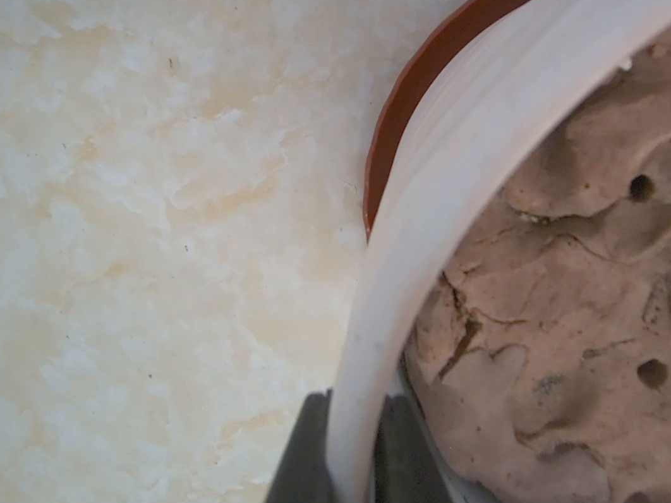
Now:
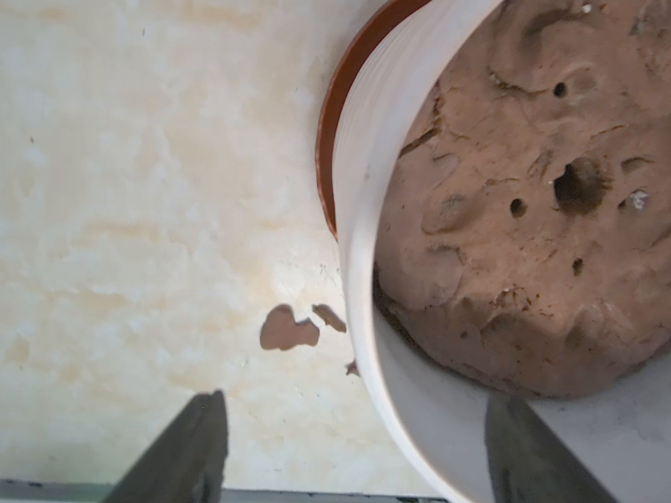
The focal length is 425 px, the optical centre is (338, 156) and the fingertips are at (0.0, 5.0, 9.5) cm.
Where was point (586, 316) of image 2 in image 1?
out of view
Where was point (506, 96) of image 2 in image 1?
[554, 241]
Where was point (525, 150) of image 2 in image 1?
[624, 296]
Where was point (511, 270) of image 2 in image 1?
out of view
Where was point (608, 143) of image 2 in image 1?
out of view
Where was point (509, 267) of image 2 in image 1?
out of view
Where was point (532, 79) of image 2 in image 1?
[584, 202]
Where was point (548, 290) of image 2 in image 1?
out of view
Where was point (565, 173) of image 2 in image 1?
out of view
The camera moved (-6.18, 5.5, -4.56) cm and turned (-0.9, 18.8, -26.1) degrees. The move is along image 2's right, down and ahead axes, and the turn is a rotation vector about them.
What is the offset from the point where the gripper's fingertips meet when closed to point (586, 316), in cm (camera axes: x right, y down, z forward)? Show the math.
In image 1: out of view, so can't triangulate
Depth ~ 18.9 cm
Right of the camera ~ 11.0 cm
Down from the camera ~ 6.6 cm
From the fingertips = (right, down, depth) - fingertips = (11.0, 6.6, 18.9) - (0.0, 5.0, 9.5) = (11.0, 1.6, 9.4) cm
Between the fingers? no
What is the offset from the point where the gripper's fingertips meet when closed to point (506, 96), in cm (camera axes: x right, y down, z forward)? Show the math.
In image 1: (554, 241)
Lens distortion: small
With the camera's turn undone = (554, 241) rotated by (0.9, -18.8, 26.1) degrees = (352, 276)
Disparity in y = 276 - 96 = 180 px
Pixels from centre = 276 - 156 = 120 px
Depth = (focal length * move down - pixels from centre * move ahead) / disparity = (425 * 5.5 - 120 * (-4.56)) / 180 = (2337.5 - (-547.2)) / 180 = 2884.7 / 180 = 16.0 cm
Right of the camera ~ 6.4 cm
Down from the camera ~ -2.1 cm
From the fingertips = (right, down, depth) - fingertips = (6.4, -2.1, 16.0) - (0.0, 5.0, 9.5) = (6.4, -7.1, 6.5) cm
Between the fingers? no
